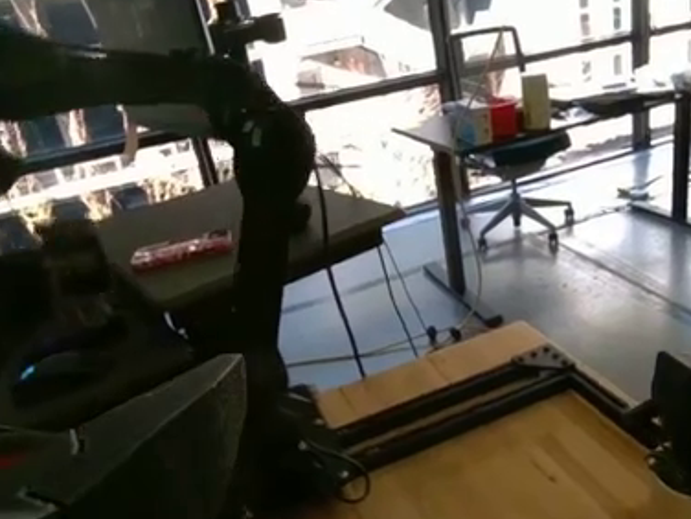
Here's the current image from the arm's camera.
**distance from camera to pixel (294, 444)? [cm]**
Around 64.7 cm.

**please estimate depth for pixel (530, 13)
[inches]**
146.0 in, roughly.

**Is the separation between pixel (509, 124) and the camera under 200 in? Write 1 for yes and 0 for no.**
1

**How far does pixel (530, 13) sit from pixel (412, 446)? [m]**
I'd say 3.677 m.

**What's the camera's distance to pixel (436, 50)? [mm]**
Depth: 3589 mm.

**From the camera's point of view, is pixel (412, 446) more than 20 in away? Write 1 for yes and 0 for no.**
1

